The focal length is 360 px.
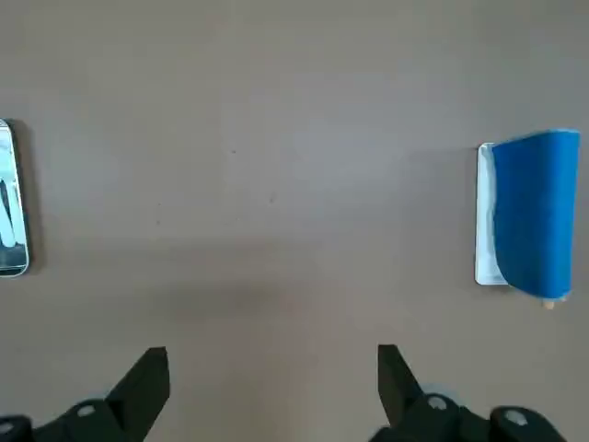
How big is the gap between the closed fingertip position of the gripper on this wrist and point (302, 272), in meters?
0.46

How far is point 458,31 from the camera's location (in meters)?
0.58

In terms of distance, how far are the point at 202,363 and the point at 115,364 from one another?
154mm

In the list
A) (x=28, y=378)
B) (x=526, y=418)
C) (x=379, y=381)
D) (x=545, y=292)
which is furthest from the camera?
(x=28, y=378)

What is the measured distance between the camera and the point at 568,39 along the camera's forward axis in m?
0.58

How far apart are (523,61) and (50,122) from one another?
0.79 meters

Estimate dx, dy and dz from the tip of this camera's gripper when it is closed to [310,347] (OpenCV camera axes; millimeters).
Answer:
(34, 163, 463)

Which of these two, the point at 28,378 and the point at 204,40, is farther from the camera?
the point at 28,378

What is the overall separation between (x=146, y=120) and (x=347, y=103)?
0.33 m

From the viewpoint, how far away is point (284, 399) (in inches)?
24.66

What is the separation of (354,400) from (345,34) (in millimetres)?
622

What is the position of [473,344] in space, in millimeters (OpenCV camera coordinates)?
(309, 213, 615)

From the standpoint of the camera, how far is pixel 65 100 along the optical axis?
1.934 ft

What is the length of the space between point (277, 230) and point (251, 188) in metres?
0.08

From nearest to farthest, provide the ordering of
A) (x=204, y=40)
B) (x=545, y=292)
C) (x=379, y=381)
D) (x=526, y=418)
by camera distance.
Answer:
1. (x=526, y=418)
2. (x=379, y=381)
3. (x=545, y=292)
4. (x=204, y=40)

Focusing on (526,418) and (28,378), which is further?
(28,378)

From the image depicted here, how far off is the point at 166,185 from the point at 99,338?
294 mm

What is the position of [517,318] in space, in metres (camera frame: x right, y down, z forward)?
(0.384, 0.165, 0.611)

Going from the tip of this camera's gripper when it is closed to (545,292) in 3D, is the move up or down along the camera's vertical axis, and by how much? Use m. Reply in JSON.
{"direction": "down", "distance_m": 0.038}

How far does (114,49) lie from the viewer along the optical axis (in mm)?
583

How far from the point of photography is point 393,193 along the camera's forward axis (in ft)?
1.96

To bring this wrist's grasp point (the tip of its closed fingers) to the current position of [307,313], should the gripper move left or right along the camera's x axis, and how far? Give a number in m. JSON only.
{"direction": "right", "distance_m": 0.029}

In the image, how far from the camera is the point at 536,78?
58.1cm

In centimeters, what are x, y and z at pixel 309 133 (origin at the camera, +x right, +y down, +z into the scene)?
(2.3, -14.8, 59.1)

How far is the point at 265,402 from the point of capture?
627 millimetres

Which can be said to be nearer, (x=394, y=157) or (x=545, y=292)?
(x=545, y=292)

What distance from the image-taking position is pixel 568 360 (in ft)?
2.02
